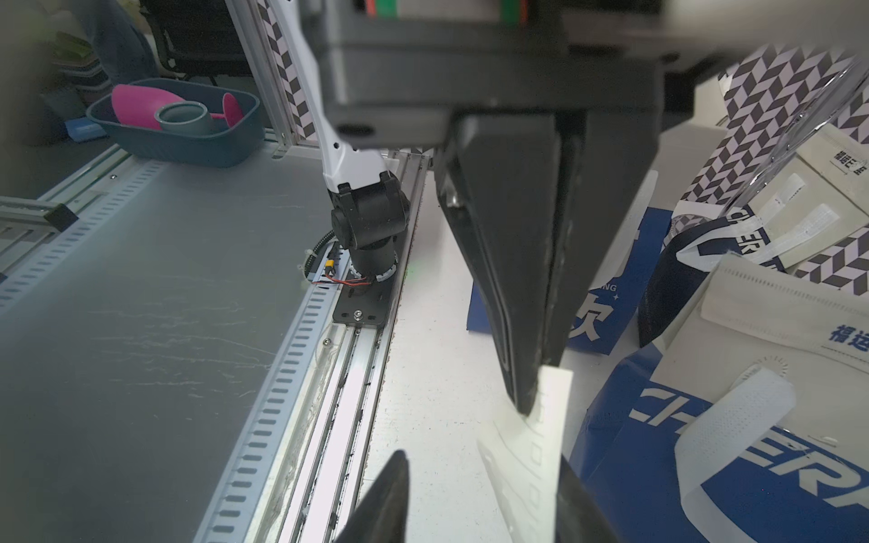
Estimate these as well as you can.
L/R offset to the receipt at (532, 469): right 0.018 m
